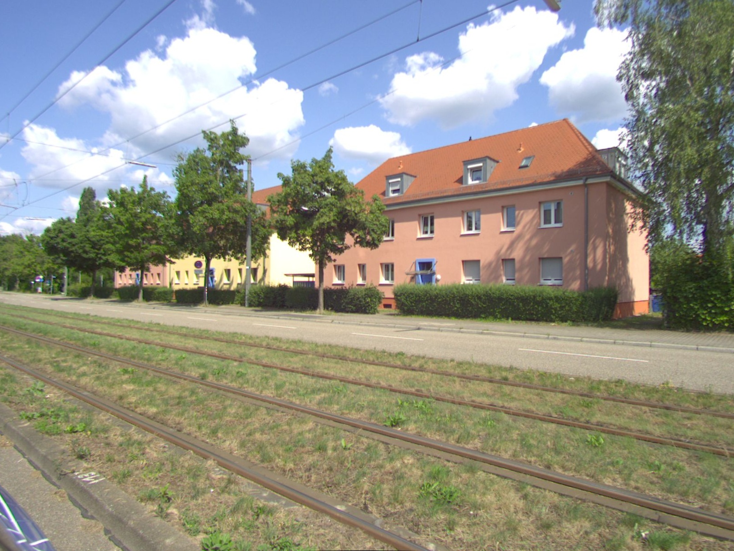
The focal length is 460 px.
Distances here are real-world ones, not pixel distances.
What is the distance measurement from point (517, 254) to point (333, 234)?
10052 mm

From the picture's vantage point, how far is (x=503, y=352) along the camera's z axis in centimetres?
1151

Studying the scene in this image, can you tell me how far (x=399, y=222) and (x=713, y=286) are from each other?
57.2 feet

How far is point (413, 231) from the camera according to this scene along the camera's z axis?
94.6 feet

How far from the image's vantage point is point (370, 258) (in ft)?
102

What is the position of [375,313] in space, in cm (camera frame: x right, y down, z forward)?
(45, 207, 2574)

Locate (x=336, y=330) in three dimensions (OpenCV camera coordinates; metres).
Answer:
(-1.24, 2.22, 19.06)

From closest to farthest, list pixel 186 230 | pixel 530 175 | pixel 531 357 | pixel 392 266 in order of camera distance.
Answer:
1. pixel 531 357
2. pixel 530 175
3. pixel 392 266
4. pixel 186 230

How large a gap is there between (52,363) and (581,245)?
2145 centimetres

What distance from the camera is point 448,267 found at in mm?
27091

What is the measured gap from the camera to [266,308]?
3234 centimetres

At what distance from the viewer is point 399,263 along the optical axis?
29.5 meters

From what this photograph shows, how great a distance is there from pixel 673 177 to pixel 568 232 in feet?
24.6

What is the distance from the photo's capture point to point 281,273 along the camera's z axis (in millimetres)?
39687

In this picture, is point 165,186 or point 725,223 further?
point 165,186

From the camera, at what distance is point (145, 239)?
1692 inches

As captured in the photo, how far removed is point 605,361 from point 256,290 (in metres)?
27.1

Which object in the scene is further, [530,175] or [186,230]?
[186,230]

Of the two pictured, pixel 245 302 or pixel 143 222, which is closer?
pixel 245 302

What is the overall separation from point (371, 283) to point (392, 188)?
819 cm

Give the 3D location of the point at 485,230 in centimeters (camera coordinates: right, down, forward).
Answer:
(662, -245, 2554)

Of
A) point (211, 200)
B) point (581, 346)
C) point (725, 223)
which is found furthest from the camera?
point (211, 200)

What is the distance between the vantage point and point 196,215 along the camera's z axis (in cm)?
3295
